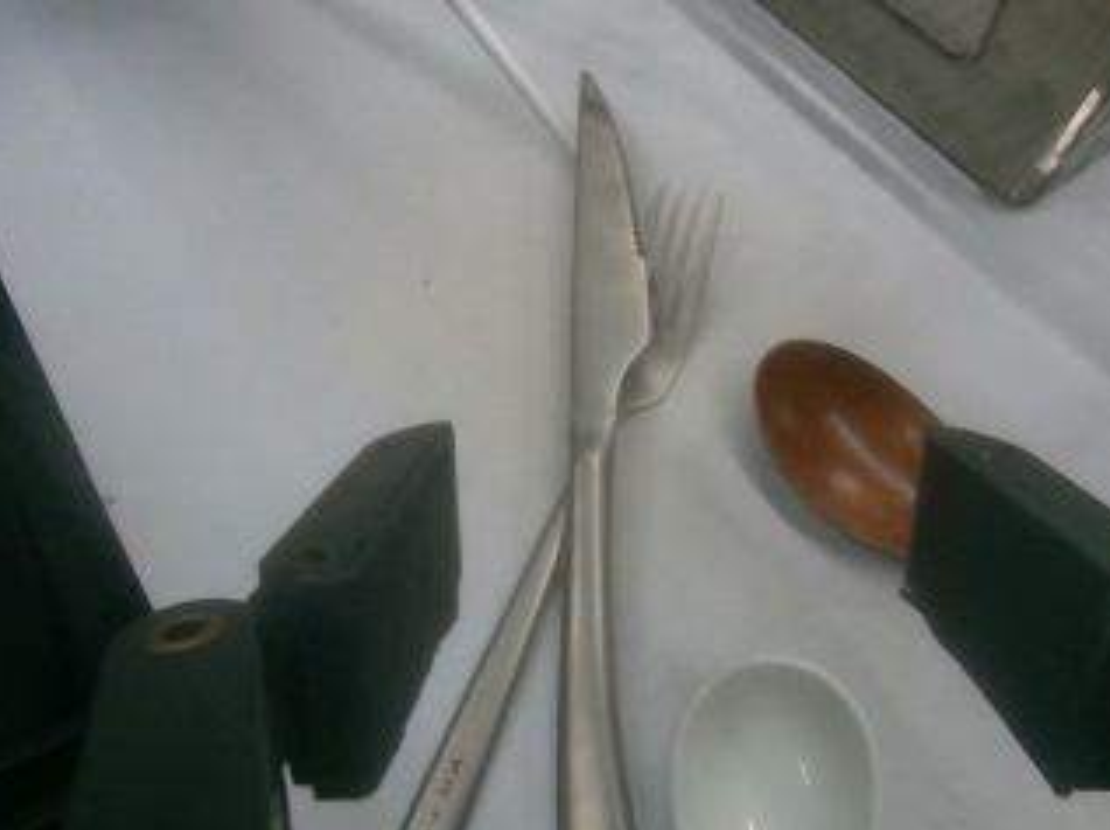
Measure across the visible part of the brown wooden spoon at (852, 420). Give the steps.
Real size ≈ 3.9 cm
Opposite edges: (811, 505), (878, 370)
Apparent size = √((878 - 811)² + (505 - 370)²) = 151 px
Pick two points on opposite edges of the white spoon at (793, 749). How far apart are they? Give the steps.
Real size ≈ 3.9 cm
Opposite edges: (677, 749), (870, 749)
Apparent size = 870 - 677 = 193 px
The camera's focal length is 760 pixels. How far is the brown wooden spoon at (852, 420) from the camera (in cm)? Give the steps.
Depth = focal length × real size / apparent size = 760 × 3.9 / 151 = 19.6 cm
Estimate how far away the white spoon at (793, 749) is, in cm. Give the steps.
Depth = focal length × real size / apparent size = 760 × 3.9 / 193 = 15.4 cm
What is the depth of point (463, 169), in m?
0.244
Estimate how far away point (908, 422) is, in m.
0.184
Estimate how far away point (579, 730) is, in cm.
16.7
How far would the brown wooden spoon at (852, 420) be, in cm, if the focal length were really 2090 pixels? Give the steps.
Depth = focal length × real size / apparent size = 2090 × 3.9 / 151 = 54.0 cm
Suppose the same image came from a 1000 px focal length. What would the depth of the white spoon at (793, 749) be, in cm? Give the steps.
Depth = focal length × real size / apparent size = 1000 × 3.9 / 193 = 20.2 cm
